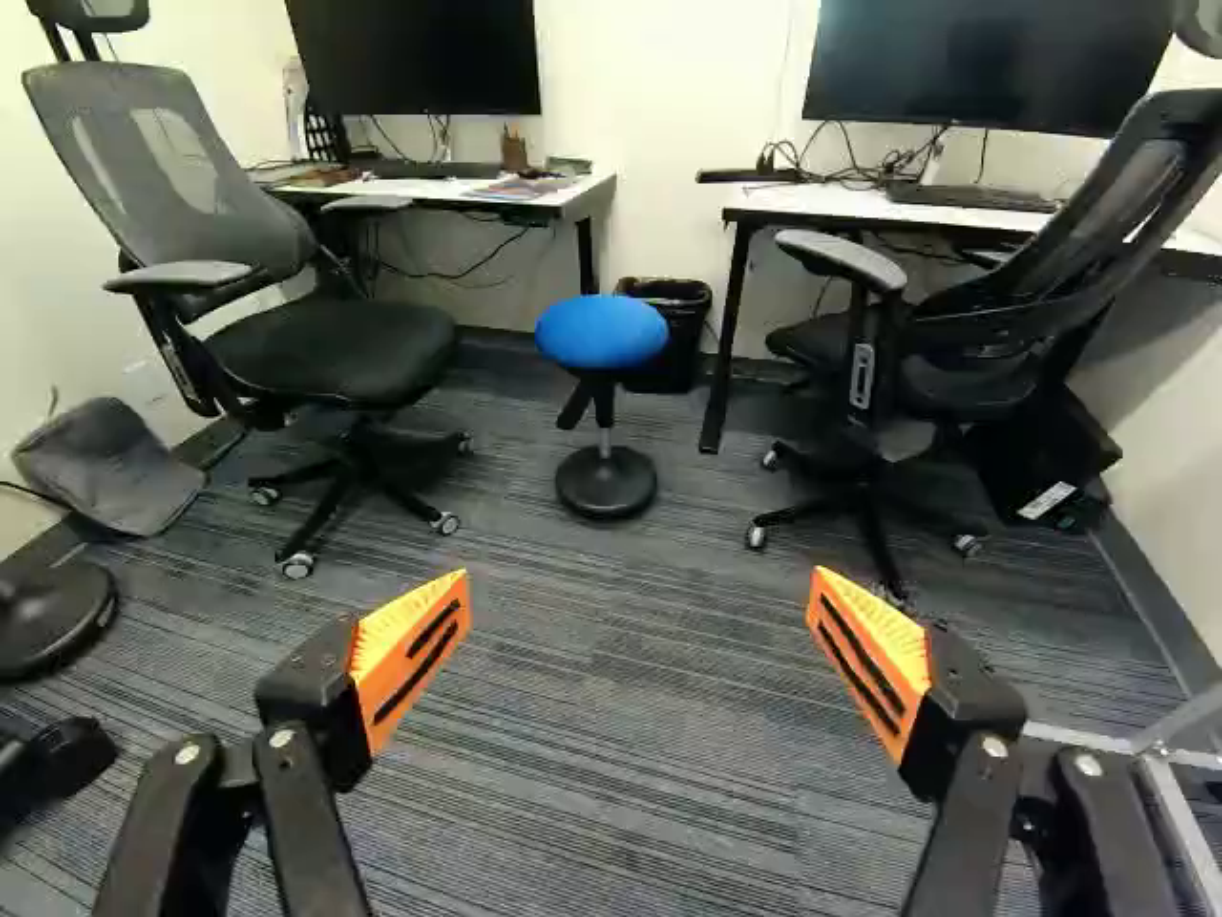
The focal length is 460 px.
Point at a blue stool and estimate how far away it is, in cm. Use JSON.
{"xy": [600, 335], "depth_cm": 103.1}
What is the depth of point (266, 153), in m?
1.590
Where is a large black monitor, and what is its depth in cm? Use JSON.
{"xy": [375, 56], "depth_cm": 138.3}
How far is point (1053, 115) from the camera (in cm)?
114.6
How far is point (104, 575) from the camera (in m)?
1.146
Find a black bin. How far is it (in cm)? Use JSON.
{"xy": [684, 300], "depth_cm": 168.6}
